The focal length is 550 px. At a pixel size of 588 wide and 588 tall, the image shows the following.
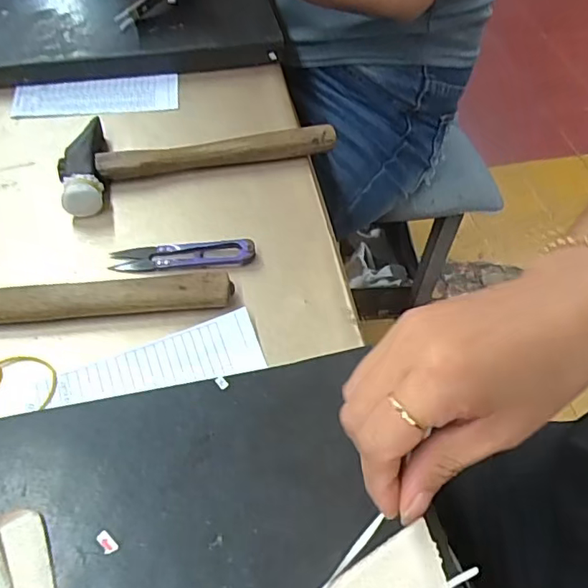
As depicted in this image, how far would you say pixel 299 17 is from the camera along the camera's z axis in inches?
24.36

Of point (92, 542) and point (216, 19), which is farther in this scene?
point (216, 19)

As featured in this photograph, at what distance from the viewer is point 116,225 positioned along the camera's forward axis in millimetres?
417

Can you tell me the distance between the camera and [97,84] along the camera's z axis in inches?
19.83

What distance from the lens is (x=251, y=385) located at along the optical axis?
31.8 cm

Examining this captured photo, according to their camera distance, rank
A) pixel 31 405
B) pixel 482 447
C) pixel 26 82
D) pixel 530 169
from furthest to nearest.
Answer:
pixel 530 169
pixel 26 82
pixel 31 405
pixel 482 447

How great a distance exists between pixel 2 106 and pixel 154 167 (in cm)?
16.6

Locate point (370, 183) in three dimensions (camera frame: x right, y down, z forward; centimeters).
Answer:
(8.8, -12.8, 64.0)

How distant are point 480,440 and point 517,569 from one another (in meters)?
0.19

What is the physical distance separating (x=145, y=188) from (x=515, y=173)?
1.29 meters

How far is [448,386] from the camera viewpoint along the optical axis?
207 millimetres

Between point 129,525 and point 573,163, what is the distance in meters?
1.57

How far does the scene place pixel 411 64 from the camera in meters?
0.60

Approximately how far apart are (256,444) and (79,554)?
9.8 cm

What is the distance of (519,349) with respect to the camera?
21.1 centimetres

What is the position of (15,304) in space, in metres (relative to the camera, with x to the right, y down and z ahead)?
(-0.175, 0.007, 0.348)

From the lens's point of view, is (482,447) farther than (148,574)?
No

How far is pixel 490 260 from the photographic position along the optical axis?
133.9cm

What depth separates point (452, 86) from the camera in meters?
0.63

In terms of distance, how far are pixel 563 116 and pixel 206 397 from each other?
1724mm

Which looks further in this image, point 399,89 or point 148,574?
point 399,89

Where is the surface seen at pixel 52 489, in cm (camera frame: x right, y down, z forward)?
(-12.2, 9.9, 28.1)

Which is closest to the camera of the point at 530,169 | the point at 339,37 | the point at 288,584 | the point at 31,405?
the point at 288,584
